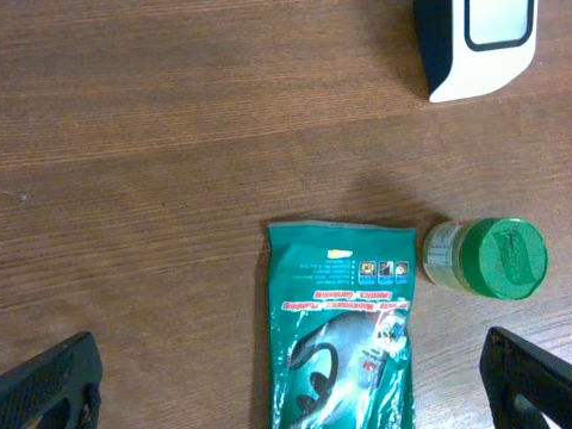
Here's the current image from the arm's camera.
Starting from the middle of the photo, should the arm slide left or right to avoid the green-lidded jar? Answer: left
To grab the green-lidded jar from the side while staying clear of the packet near [343, 263], approach from its left or right side, camera's view? Answer: right
